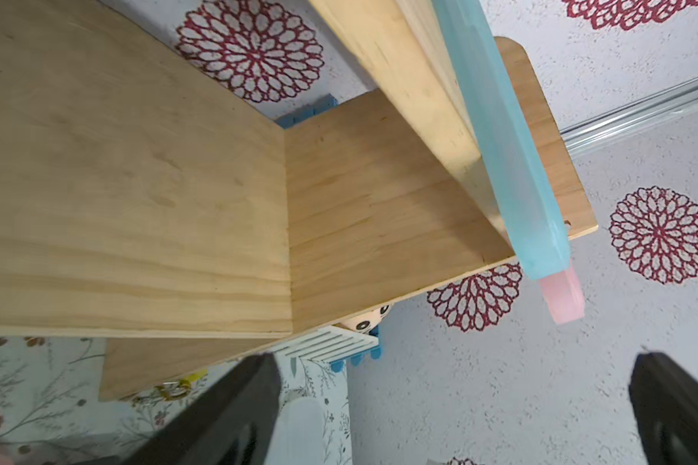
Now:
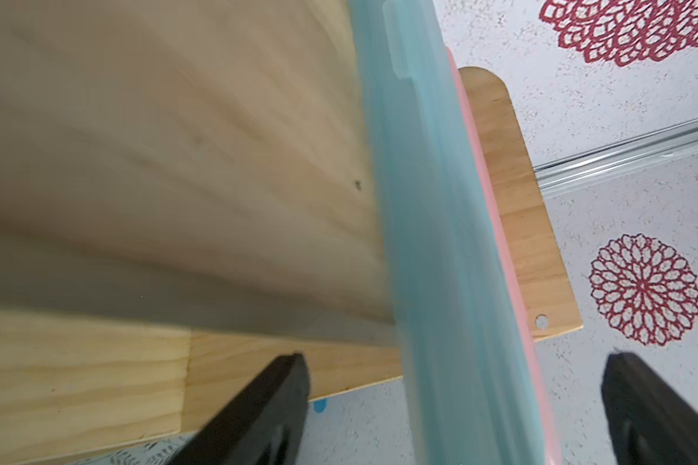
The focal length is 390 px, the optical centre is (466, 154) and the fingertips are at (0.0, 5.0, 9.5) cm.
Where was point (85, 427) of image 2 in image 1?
[236, 317]
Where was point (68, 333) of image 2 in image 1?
[219, 253]
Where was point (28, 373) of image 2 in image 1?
[201, 275]
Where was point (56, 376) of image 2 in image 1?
[217, 279]
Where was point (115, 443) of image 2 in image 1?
[254, 333]
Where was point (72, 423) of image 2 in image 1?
[228, 312]
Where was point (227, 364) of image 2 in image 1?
[320, 283]
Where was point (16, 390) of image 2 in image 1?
[197, 284]
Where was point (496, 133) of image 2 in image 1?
[522, 87]
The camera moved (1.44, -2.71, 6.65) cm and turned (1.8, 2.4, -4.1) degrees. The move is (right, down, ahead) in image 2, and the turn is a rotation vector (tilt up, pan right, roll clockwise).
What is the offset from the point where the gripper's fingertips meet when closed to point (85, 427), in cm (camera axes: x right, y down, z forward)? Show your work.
Same point in image 1: (236, 317)
Lens distortion: small
Without the rotation = (236, 317) rotated by (-1.8, -2.4, 4.1) degrees = (198, 318)
Disparity in x = 198 − 85 = 113 px
Pixels from centre = 198 − 466 = -268 px
Depth = (focal length × move right − pixels from centre × move ahead) / disparity = (390 × 1.44 − (-268) × 6.65) / 113 = (561.6 − (-1782.2)) / 113 = 2343.8 / 113 = 20.7 cm
Right of the camera ≈ -20.3 cm
Down from the camera ≈ 13.7 cm
From the fingertips = (right, down, depth) − fingertips = (-20.3, 13.7, 20.7) − (0.0, 5.0, 9.5) = (-20.3, 8.7, 11.2) cm
Is that point where the fingertips would close? no
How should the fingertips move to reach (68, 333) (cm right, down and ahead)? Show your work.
Same point in image 1: (219, 253)
Lens distortion: small
Without the rotation = (219, 253) rotated by (-1.8, -2.4, 4.1) degrees = (186, 250)
Disparity in x = 186 − 68 = 118 px
Pixels from centre = 186 − 466 = -280 px
Depth = (focal length × move right − pixels from centre × move ahead) / disparity = (390 × 1.44 − (-280) × 6.65) / 118 = (561.6 − (-1862)) / 118 = 2423.6 / 118 = 20.5 cm
Right of the camera ≈ -21.0 cm
Down from the camera ≈ 8.9 cm
From the fingertips = (right, down, depth) − fingertips = (-21.0, 8.9, 20.5) − (0.0, 5.0, 9.5) = (-21.0, 3.9, 11.0) cm
Is that point where the fingertips would close? no
